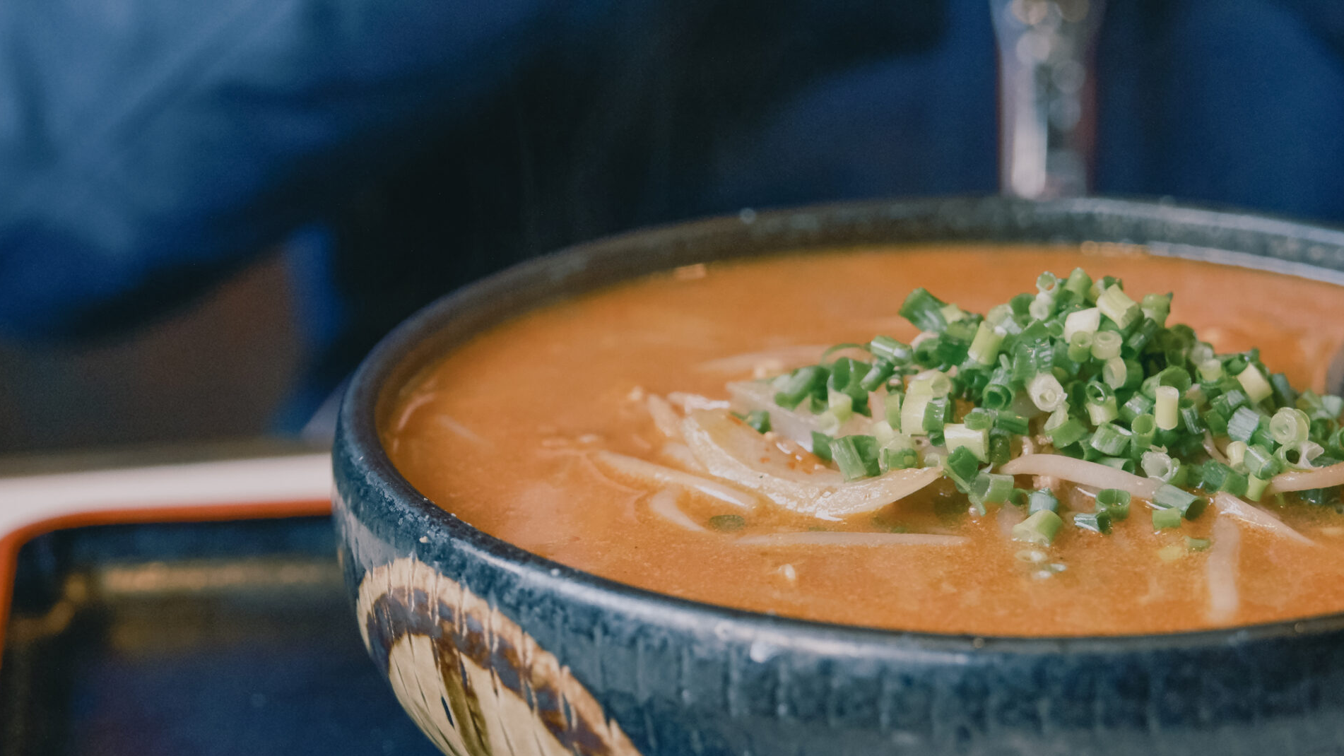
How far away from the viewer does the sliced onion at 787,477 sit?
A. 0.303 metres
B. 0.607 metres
A
